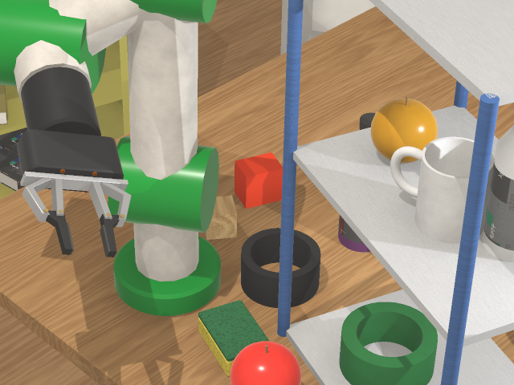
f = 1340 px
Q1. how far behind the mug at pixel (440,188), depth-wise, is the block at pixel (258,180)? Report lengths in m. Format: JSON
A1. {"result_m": 0.50}

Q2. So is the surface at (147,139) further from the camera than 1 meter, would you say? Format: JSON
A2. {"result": true}

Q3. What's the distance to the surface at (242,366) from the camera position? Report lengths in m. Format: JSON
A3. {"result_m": 1.47}

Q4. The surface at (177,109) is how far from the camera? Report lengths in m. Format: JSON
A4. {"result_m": 1.49}

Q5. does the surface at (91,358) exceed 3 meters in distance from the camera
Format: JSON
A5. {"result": false}

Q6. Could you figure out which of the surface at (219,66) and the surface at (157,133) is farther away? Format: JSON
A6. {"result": "surface at (219,66)"}

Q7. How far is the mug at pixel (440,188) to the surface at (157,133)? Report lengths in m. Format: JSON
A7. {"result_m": 0.37}

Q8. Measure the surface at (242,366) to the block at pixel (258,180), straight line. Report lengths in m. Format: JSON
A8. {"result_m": 0.37}

